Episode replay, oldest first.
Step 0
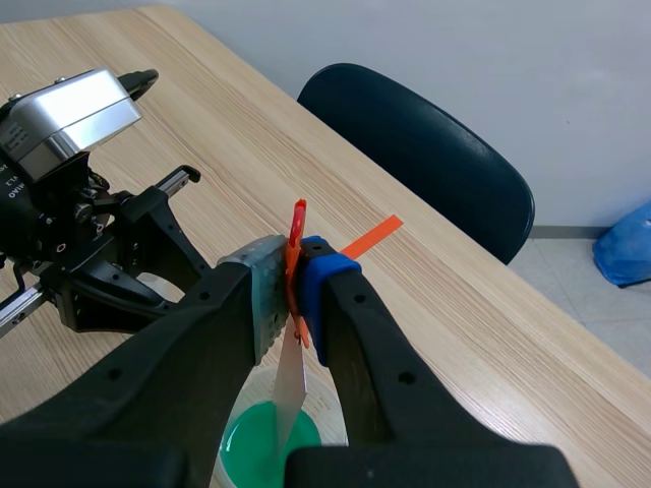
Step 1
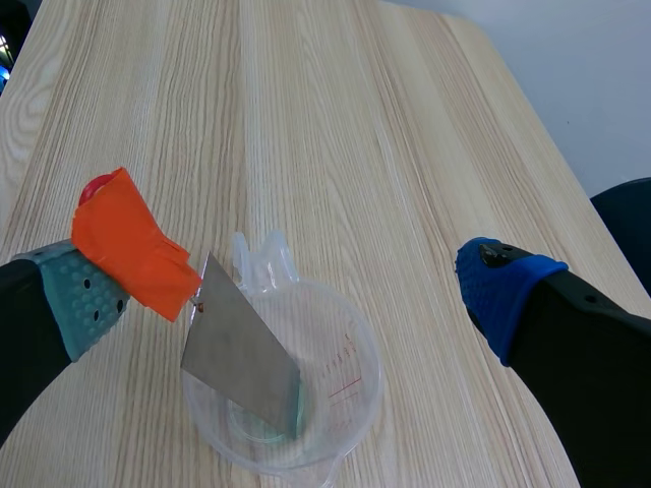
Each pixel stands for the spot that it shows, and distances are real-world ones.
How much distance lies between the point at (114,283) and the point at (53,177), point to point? 26.2 cm
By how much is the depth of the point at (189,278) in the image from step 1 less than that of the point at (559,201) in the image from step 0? 137.0 cm
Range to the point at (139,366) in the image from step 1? 24.2 cm
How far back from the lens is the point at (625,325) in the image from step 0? 147.6 cm
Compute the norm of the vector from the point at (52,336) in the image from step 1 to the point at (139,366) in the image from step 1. 17.6 cm
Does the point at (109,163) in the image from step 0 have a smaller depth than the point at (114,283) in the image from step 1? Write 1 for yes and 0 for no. 0
